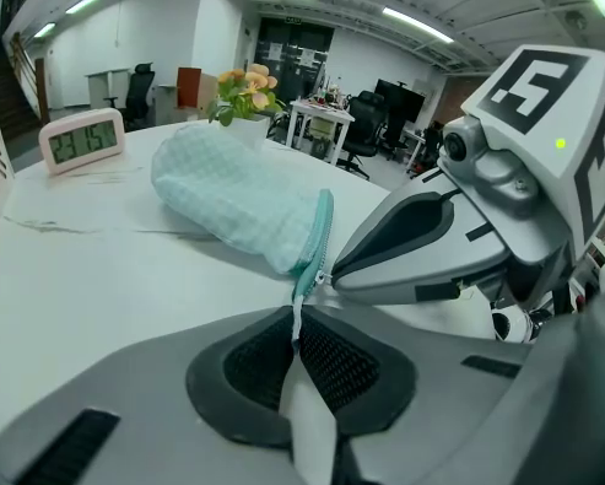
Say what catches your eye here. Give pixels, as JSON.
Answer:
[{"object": "desk clock", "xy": [80, 138]}]

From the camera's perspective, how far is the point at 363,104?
6.125ft

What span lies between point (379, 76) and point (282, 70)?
2249 millimetres

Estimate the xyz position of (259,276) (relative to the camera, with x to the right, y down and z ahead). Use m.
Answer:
(-0.033, 0.027, 0.140)

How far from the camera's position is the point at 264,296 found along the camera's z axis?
0.13 meters

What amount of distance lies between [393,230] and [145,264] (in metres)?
0.19

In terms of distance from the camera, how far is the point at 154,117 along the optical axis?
6.165ft

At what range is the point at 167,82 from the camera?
179.5 cm

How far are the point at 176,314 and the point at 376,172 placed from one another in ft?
10.41

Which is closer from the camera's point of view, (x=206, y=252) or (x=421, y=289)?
(x=421, y=289)

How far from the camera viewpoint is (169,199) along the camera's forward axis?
0.13m

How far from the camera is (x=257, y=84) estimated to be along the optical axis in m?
0.20

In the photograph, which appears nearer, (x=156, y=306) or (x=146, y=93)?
(x=156, y=306)

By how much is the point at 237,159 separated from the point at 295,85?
4.76 metres

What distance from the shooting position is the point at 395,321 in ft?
0.49

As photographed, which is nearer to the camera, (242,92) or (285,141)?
(242,92)

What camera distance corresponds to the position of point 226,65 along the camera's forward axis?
2276 mm

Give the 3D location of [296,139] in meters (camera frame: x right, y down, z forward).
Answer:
(-0.089, -1.645, 2.670)
